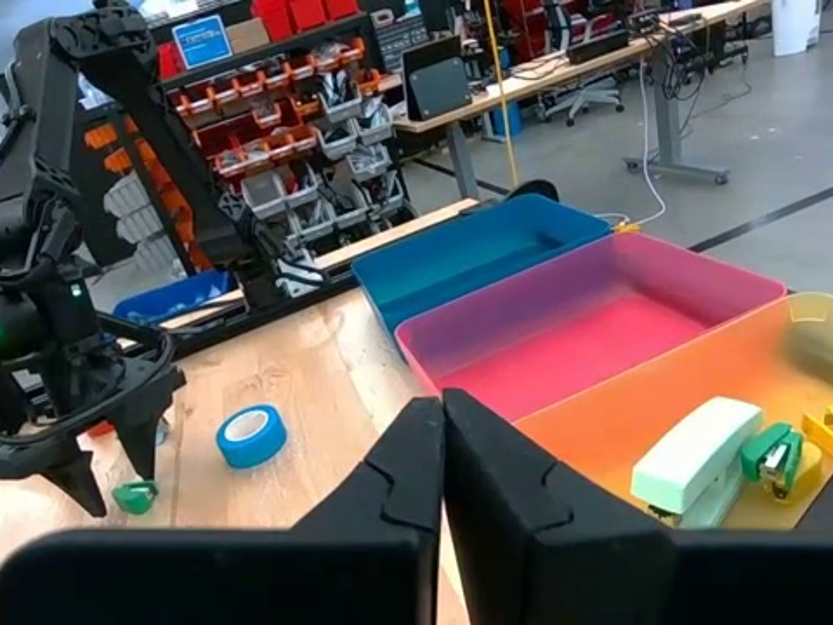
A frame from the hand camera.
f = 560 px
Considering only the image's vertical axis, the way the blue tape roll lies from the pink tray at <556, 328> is down.
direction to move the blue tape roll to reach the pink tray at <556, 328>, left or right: right
